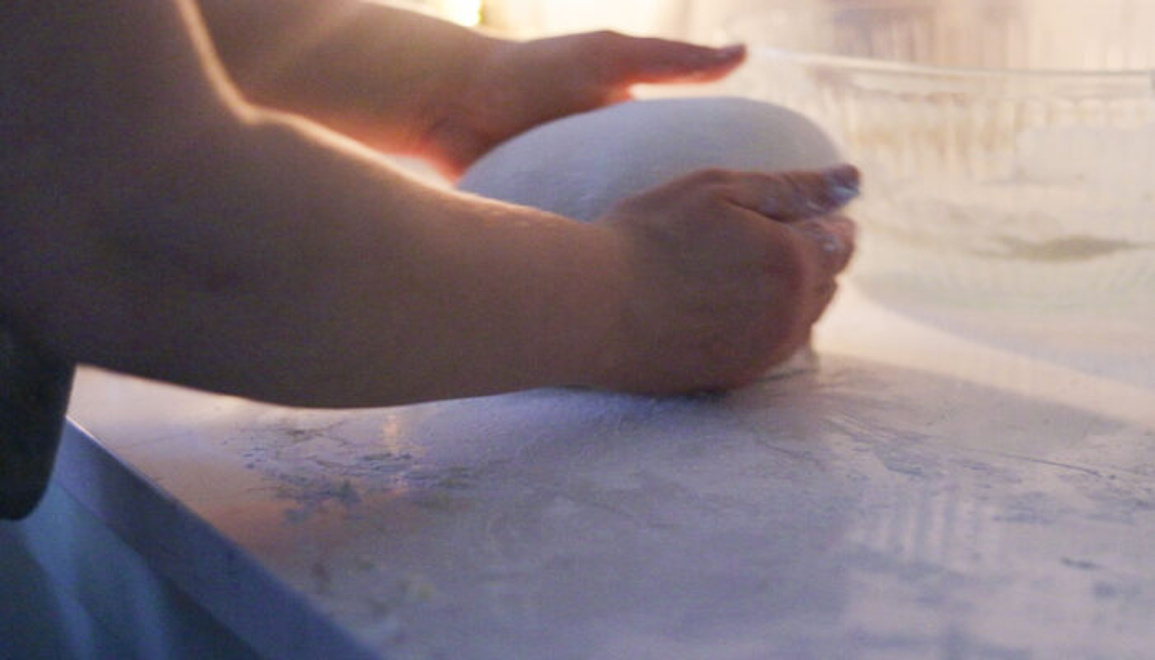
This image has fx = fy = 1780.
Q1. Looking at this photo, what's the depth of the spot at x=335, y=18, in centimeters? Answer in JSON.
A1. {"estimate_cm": 106.7}

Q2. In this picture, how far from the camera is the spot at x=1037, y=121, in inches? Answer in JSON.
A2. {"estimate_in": 40.3}

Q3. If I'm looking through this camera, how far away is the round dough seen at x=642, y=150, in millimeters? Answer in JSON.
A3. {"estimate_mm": 965}

